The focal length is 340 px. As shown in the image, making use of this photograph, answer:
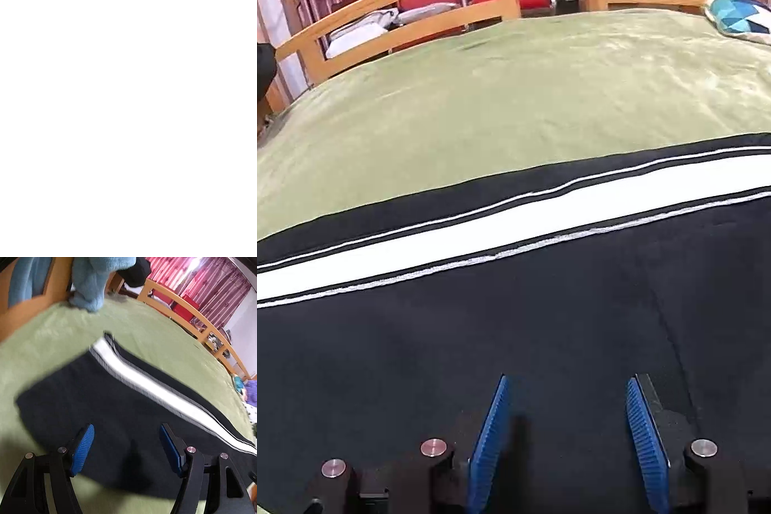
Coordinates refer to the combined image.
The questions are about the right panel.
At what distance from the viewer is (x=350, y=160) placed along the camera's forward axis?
448 millimetres

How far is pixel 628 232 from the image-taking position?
0.190 m

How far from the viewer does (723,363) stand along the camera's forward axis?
0.431ft

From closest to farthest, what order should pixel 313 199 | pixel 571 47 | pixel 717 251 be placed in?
pixel 717 251 < pixel 313 199 < pixel 571 47

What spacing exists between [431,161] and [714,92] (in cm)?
39.1

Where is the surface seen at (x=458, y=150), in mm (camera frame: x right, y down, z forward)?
(-66, -121, 378)

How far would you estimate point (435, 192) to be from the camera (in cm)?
26.0

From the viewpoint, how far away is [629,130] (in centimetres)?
33.9

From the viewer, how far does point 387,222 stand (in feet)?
0.837

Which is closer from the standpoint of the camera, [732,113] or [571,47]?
[732,113]

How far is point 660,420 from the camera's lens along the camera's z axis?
0.261 ft

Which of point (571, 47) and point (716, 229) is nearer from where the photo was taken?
point (716, 229)

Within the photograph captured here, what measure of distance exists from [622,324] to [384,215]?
0.652 ft

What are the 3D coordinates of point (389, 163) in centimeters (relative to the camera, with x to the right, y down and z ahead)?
(-15.9, -11.9, 40.4)

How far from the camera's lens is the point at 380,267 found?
0.752 feet

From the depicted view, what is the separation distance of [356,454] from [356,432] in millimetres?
13
